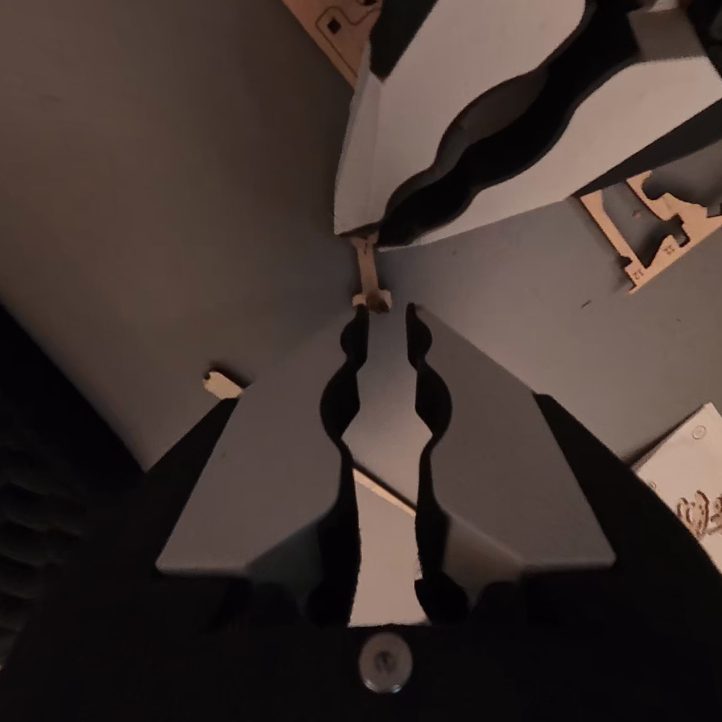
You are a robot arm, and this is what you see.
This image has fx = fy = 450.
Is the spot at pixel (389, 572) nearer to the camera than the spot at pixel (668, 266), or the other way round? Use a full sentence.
Weighing the spot at pixel (668, 266) against the spot at pixel (389, 572) for camera distance, the nearer is the spot at pixel (668, 266).
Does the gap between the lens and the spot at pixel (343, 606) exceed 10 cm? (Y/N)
Y
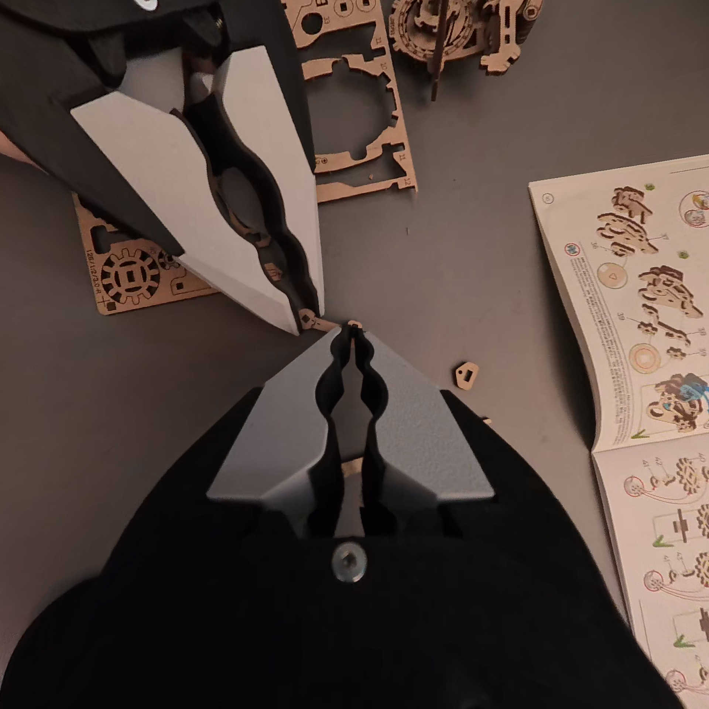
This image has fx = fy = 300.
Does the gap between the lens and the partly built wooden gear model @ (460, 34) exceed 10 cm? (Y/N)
Y
